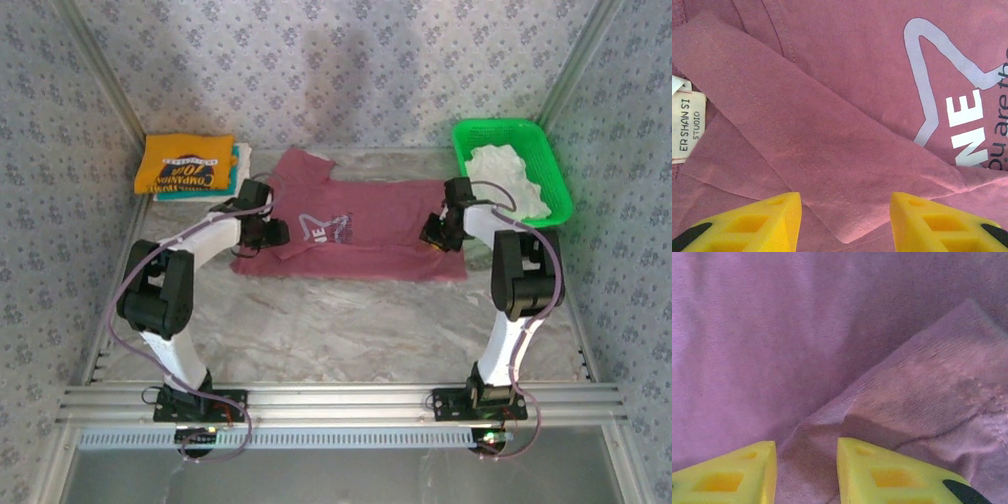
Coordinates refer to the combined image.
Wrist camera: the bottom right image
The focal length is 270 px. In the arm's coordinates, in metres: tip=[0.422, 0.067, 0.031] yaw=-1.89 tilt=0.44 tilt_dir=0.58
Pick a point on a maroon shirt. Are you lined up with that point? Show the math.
Maroon shirt: pixel (754, 307)
Spot straight below the gripper: (817, 436)
Gap right in the picture ≈ -0.024 m
Gap up in the picture ≈ 0.049 m
Picture right, in the arm's axes = (cos(yaw), sin(yaw)) = (cos(-1.89), sin(-1.89)) = (-0.314, -0.949)
Picture up, in the arm's axes = (-sin(yaw), cos(yaw)) = (0.949, -0.314)
Move = gap right · picture right + gap up · picture up = -0.024 · (-0.314, -0.949) + 0.049 · (0.949, -0.314) = (0.054, 0.007) m
New position = tip + move = (0.422, 0.067) + (0.054, 0.007) = (0.476, 0.074) m
Length of the move = √(0.054² + 0.007²) = 0.054 m
Lined up (within 0.02 m)? 0.054 ≥ 0.02, so no
